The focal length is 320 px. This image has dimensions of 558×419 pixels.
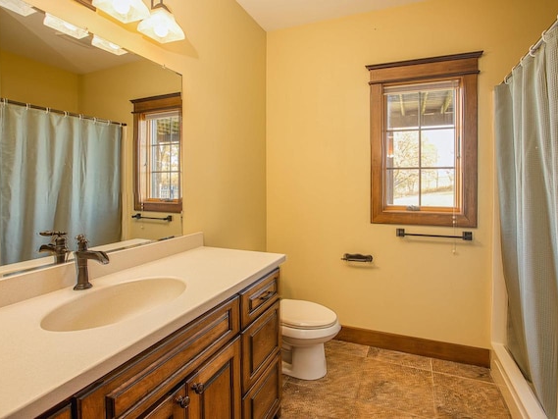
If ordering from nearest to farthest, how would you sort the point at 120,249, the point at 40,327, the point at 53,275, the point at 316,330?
the point at 40,327
the point at 53,275
the point at 120,249
the point at 316,330

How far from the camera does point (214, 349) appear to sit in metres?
1.08

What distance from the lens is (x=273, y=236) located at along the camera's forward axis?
9.24 ft

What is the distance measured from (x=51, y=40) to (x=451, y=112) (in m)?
2.36

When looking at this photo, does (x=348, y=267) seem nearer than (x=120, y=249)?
No

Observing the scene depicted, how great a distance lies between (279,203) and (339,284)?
0.85 metres

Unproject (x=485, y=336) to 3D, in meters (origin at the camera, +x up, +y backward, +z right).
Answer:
(-0.89, -2.24, 1.46)

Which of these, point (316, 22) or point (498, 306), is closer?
point (498, 306)

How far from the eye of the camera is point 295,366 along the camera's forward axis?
2106 mm

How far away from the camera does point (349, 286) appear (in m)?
2.57

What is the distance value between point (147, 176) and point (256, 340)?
0.97 m

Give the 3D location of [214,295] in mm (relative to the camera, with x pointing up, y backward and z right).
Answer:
(-292, -1068, -219)

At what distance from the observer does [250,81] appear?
251cm

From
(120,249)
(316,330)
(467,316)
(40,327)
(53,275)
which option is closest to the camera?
(40,327)

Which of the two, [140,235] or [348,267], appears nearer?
[140,235]

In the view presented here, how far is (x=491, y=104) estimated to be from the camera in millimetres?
2132

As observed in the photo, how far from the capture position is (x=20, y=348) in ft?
2.38

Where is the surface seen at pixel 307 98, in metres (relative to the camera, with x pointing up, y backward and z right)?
(0.92, -2.63, 0.24)

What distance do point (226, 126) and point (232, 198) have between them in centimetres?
51

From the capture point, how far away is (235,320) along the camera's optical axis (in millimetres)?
1225

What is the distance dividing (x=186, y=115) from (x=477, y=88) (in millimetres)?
1931

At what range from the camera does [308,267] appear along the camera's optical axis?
2699mm

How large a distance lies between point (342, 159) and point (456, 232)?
98 cm
